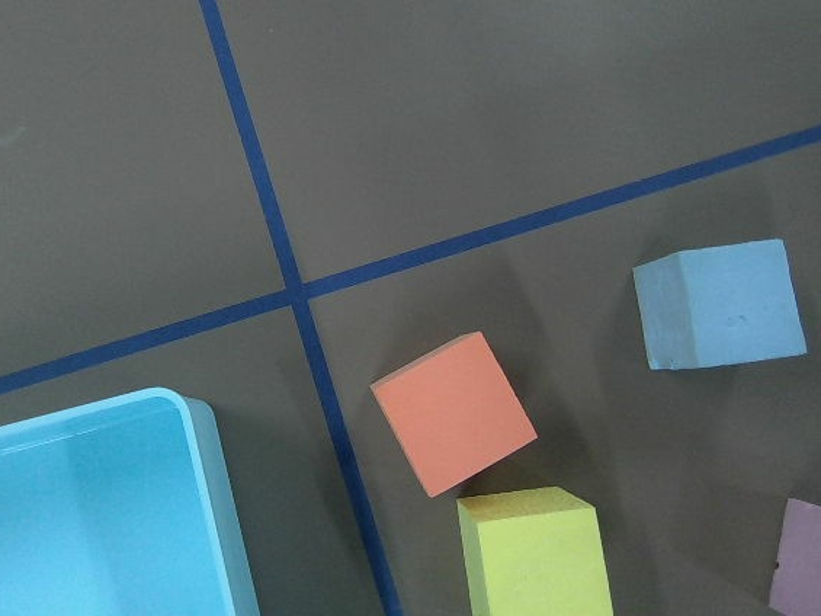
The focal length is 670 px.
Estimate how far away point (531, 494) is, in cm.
37.7
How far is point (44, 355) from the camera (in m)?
0.39
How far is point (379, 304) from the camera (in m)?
0.40
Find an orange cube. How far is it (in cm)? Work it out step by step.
Pixel: (451, 406)
Edges: (424, 357), (483, 467)
Span in the image = √((483 − 424)² + (467 − 357)²) = 125 px
Physical span ≈ 6.2 cm
Depth = focal length × physical span ÷ span in the image = 670 × 6.2 ÷ 125 = 33.2 cm
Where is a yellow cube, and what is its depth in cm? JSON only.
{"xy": [532, 542], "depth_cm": 32.7}
